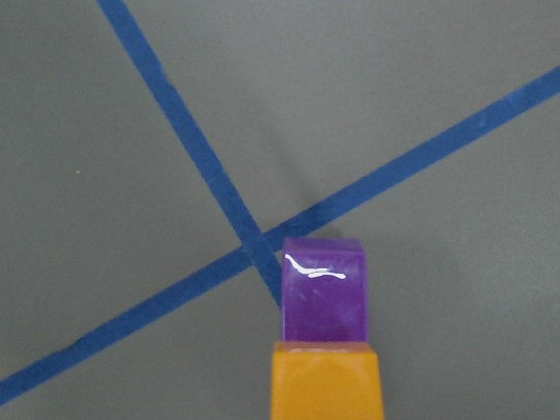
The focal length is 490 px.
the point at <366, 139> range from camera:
20.6 centimeters
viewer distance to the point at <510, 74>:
20.1 centimeters
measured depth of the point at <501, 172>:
20.4 centimeters
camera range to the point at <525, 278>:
20.7 centimeters
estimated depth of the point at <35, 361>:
22.1 centimeters
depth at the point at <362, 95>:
20.5 centimeters
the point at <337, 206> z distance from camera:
20.8 centimeters
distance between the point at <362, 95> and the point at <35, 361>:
18.7 centimeters
